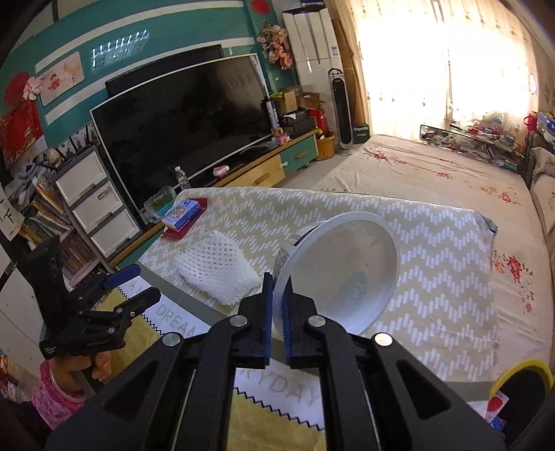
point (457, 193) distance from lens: 101 centimetres
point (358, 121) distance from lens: 219 centimetres
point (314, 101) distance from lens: 191 centimetres
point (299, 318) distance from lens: 8 centimetres
